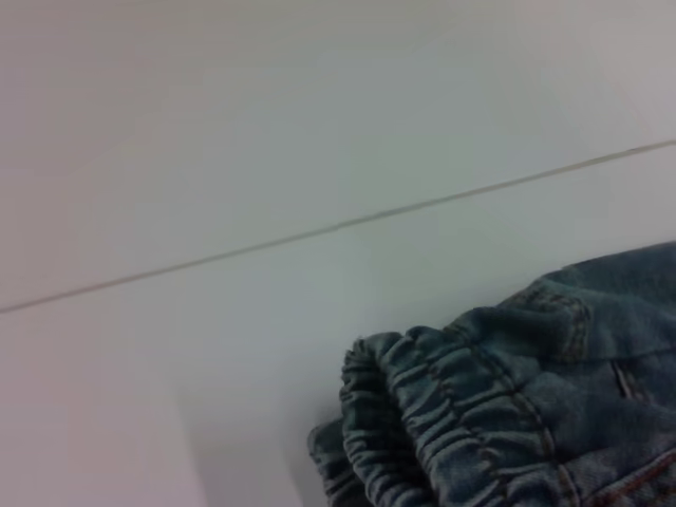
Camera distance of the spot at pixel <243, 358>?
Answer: About 29.8 cm.
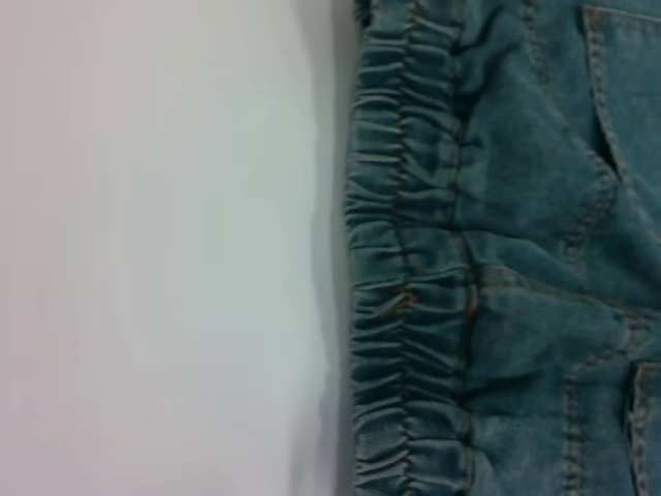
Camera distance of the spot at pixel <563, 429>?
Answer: About 24.4 cm.
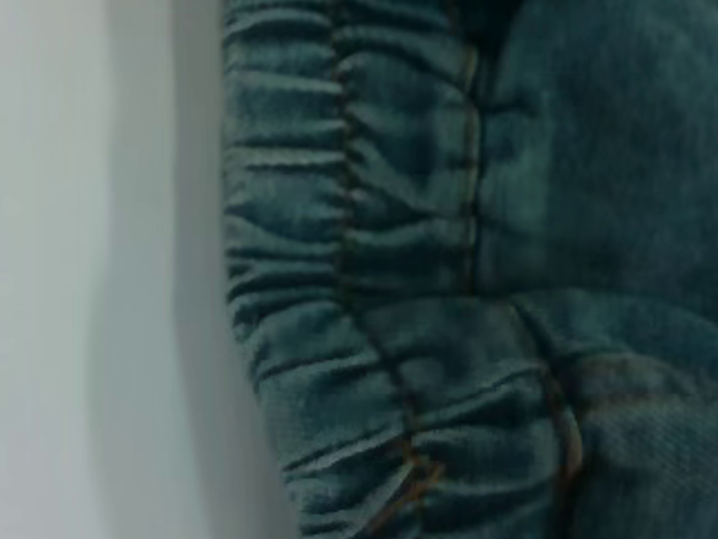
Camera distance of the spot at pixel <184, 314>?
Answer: About 20.4 cm.
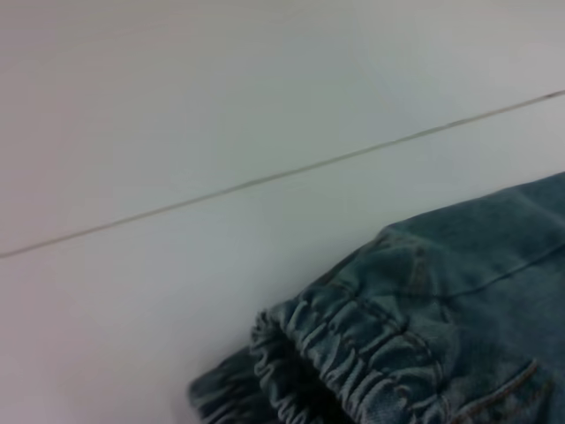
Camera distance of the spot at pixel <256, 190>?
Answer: About 36.4 cm.
